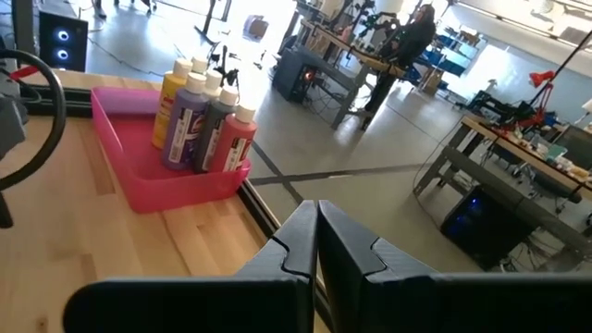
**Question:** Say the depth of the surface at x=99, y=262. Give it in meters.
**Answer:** The depth is 0.338 m.

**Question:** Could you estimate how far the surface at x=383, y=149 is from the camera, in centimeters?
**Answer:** The camera is 348.4 cm from the surface at x=383, y=149.

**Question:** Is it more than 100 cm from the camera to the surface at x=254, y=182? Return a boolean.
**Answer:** true

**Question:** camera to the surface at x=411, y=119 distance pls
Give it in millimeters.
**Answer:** Maybe 4922 mm.

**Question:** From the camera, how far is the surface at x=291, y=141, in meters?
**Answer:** Estimated at 2.746 m.

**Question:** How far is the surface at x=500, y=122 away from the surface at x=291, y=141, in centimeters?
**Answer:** Roughly 178.6 cm.

